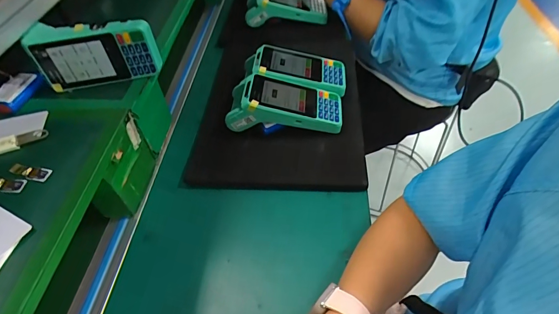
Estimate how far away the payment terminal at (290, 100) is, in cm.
53.7
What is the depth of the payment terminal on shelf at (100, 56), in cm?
46.2
